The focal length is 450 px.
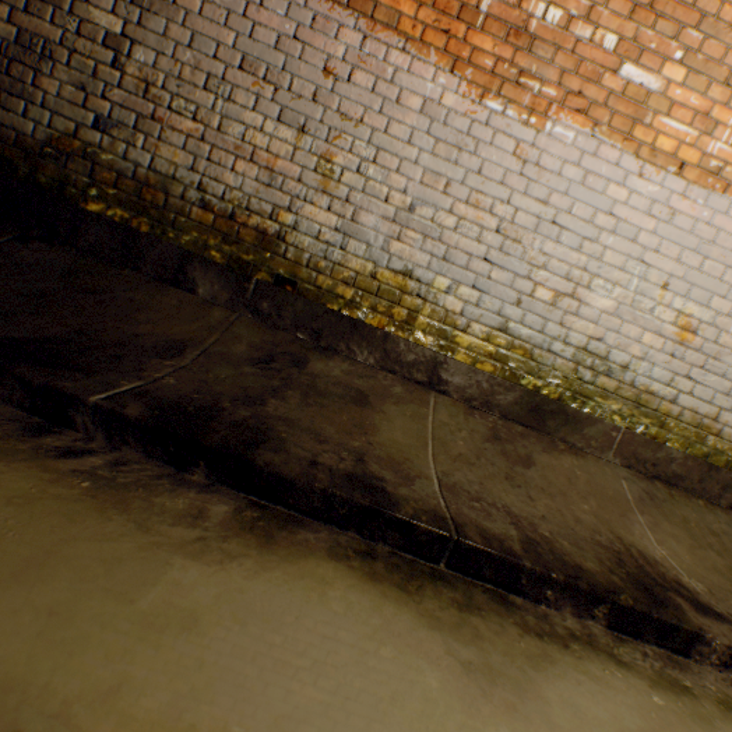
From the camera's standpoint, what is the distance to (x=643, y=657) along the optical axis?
4.62 feet

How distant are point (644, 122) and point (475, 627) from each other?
307 centimetres

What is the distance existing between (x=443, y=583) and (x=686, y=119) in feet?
10.2

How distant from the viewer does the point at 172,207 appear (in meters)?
2.82

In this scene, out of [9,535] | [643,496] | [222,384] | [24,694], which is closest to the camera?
[24,694]

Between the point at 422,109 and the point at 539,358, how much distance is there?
5.59ft

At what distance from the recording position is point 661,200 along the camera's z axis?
2852 mm

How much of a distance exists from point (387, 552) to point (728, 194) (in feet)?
10.2

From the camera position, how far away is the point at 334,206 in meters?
2.83

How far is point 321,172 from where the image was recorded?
281cm

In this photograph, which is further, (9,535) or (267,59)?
(267,59)

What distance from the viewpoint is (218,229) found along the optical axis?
283 cm

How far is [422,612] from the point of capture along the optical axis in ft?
3.83

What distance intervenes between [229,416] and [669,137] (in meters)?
3.08

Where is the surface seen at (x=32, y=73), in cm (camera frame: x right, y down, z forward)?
(-197, -173, 275)

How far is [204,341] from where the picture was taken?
92.2 inches

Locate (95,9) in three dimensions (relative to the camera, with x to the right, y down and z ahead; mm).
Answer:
(-1579, -2076, 2726)

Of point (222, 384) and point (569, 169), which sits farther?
point (569, 169)

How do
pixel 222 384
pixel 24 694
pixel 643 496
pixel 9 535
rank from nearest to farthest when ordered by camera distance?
pixel 24 694, pixel 9 535, pixel 222 384, pixel 643 496

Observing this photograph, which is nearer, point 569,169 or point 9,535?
point 9,535

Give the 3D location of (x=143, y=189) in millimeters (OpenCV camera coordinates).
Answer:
(-1366, -1075, 2805)

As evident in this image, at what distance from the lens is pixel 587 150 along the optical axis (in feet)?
9.25

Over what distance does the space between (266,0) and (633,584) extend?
3.54 meters
